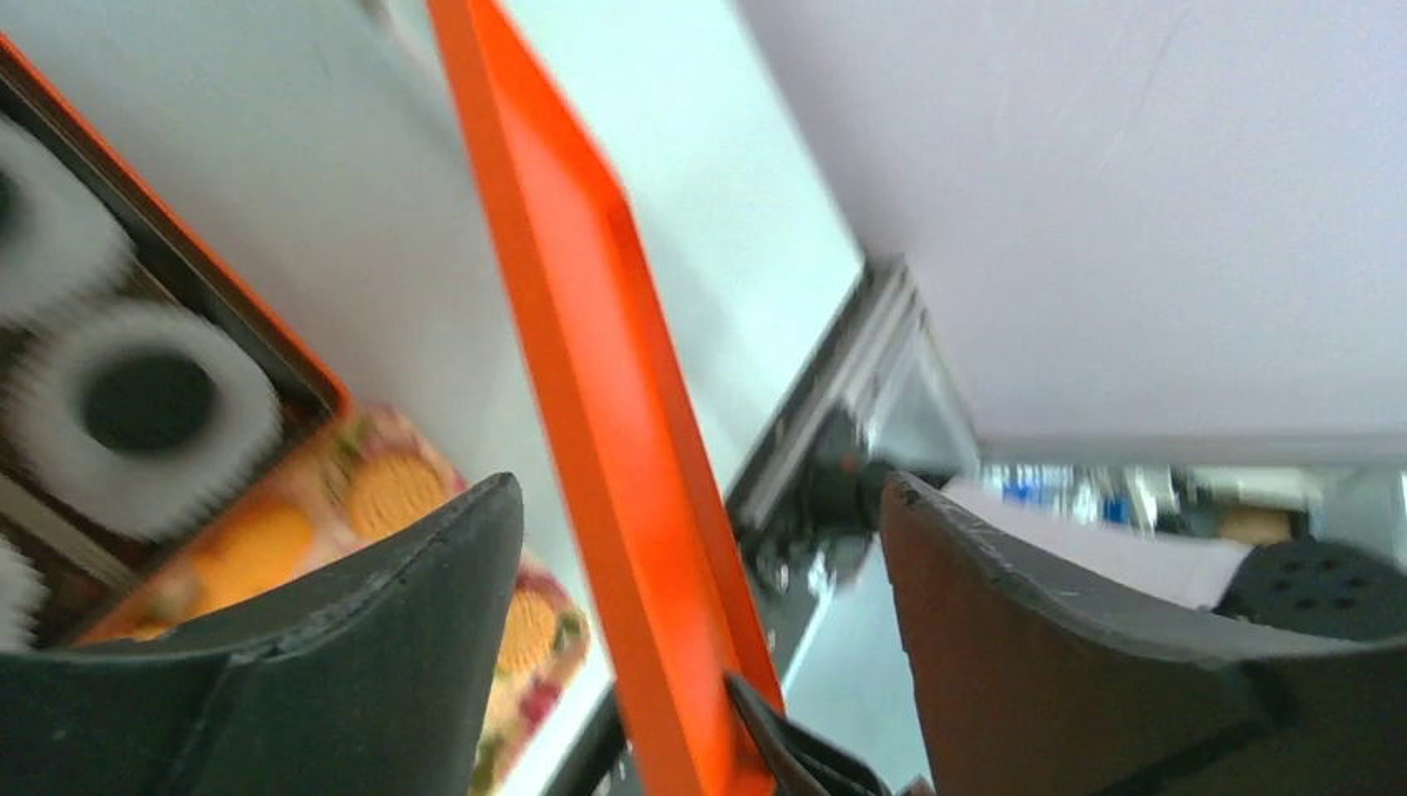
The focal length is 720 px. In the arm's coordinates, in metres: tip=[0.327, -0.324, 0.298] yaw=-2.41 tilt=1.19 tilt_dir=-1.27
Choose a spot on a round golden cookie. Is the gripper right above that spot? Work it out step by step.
Round golden cookie: pixel (397, 490)
Where the gripper would land: (288, 488)
Offset right in the picture ~ 0.052 m
Offset up in the picture ~ -0.001 m
Picture right, in the arm's axes = (cos(yaw), sin(yaw)) = (cos(-2.41), sin(-2.41)) = (-0.744, -0.668)
Picture up, in the arm's axes = (-sin(yaw), cos(yaw)) = (0.668, -0.744)
Move = offset right * picture right + offset up * picture up = 0.052 * (-0.744, -0.668) + (-0.001) * (0.668, -0.744) = (-0.039, -0.034) m
Goal = tip + move = (0.327, -0.324) + (-0.039, -0.034) = (0.288, -0.358) m
Distance to move = sqrt((-0.039)**2 + (-0.034)**2) = 0.052 m
Lined up (within 0.02 m)? 0.052 >= 0.02, so no
